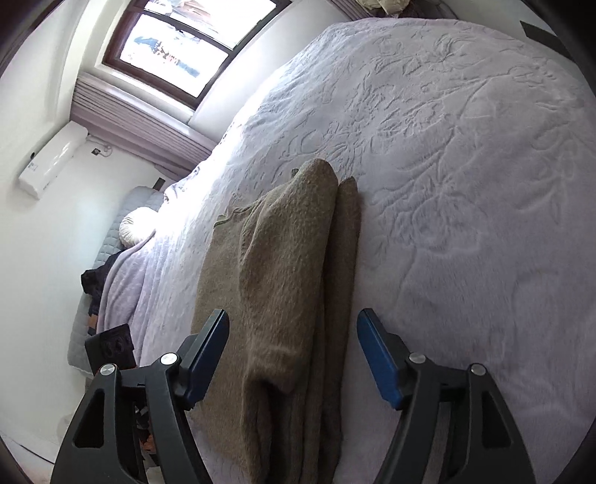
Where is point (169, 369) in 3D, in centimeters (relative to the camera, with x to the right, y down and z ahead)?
(-4.5, 4.3, 6.8)

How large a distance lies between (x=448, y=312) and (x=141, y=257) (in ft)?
4.61

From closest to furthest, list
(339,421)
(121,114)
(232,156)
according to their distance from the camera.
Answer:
1. (339,421)
2. (232,156)
3. (121,114)

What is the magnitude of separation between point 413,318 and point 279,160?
24.0 centimetres

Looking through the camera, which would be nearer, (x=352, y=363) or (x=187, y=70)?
(x=352, y=363)

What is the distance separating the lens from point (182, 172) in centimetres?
212.5

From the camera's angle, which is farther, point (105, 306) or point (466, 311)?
point (105, 306)

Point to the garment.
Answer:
[283, 283]

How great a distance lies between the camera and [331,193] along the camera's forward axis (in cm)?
14.2

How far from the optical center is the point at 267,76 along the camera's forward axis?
1.34 meters

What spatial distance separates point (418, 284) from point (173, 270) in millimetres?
702

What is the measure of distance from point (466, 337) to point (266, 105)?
69.5 centimetres

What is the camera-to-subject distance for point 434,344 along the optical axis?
8.0 cm

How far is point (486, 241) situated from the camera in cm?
7.6

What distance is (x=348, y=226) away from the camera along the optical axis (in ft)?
0.45

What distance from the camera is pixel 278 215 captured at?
15.0 cm

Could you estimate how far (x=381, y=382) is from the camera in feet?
0.24

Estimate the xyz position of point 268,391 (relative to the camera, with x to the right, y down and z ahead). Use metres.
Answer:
(-0.013, 0.076, 0.110)

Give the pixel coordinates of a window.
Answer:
[179, 45]
